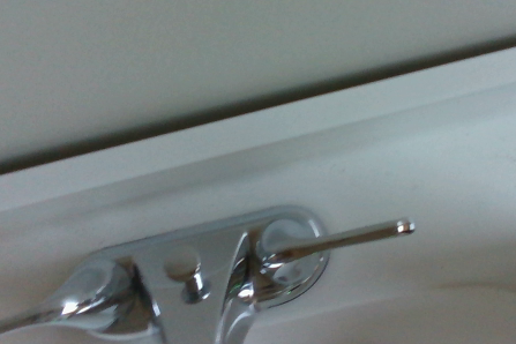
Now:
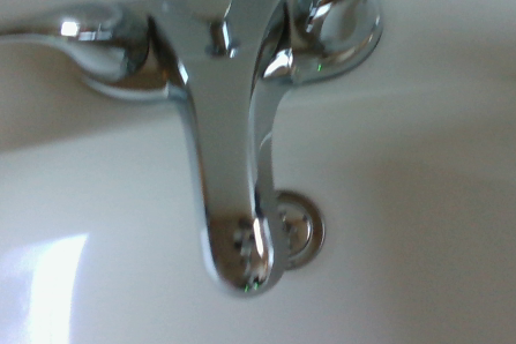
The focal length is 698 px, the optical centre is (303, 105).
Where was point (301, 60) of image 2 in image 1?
[264, 287]
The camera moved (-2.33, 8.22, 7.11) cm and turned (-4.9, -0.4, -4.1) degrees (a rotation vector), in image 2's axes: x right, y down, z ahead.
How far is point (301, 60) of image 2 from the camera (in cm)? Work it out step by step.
Same point in image 1: (264, 287)
Lens distortion: small
With the camera's turn undone = (264, 287) rotated by (4.9, 0.4, 4.1) degrees = (259, 221)
Disparity in y = 221 - 60 = 161 px
Pixels from centre = 221 - 105 = 116 px
Depth = (focal length * move down - pixels from centre * move ahead) / disparity = (698 * 8.22 - 116 * 7.11) / 161 = (5737.56 - 824.76) / 161 = 4912.8 / 161 = 30.5 cm
